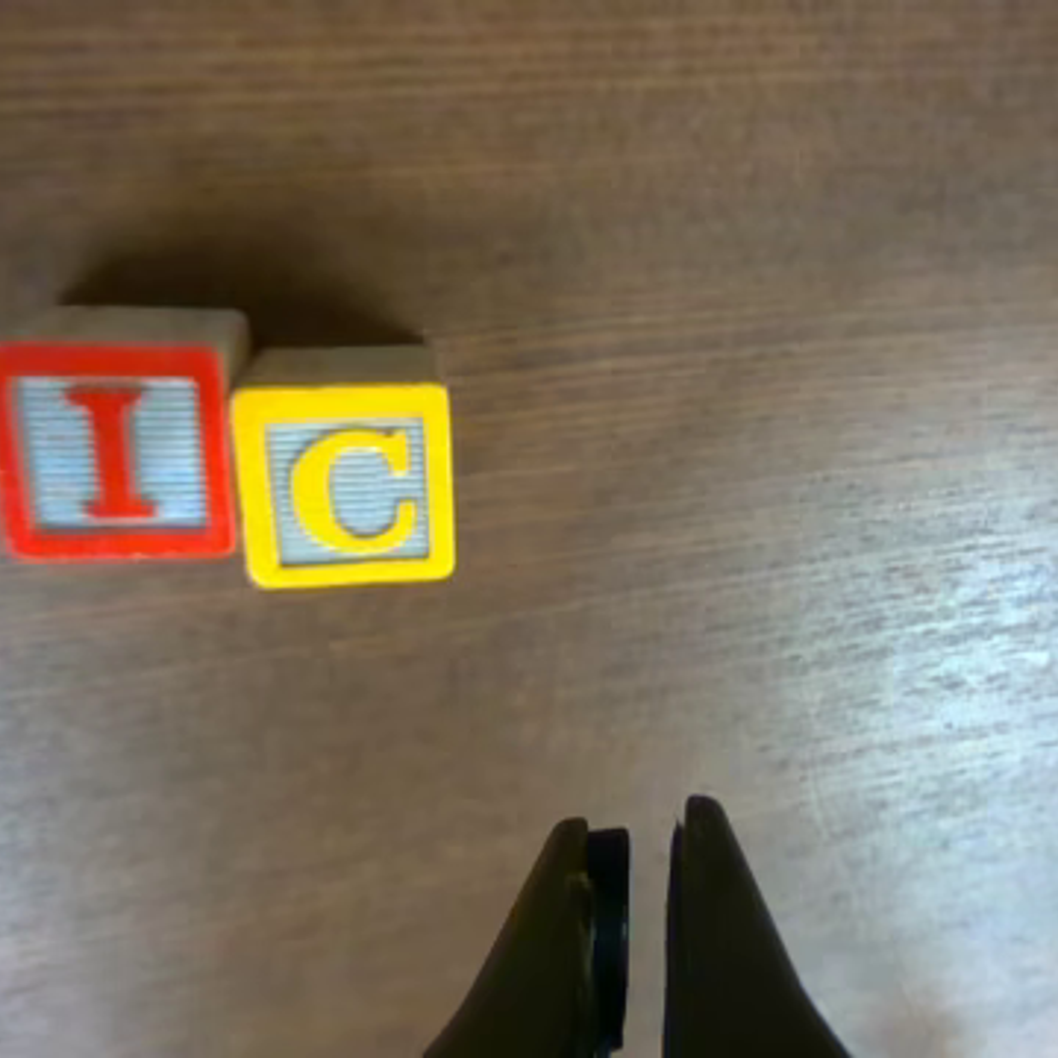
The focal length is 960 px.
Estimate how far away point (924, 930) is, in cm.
23.9
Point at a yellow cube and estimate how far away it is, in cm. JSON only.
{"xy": [339, 409], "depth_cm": 13.3}
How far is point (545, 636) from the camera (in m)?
0.19
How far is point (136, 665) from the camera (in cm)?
17.2
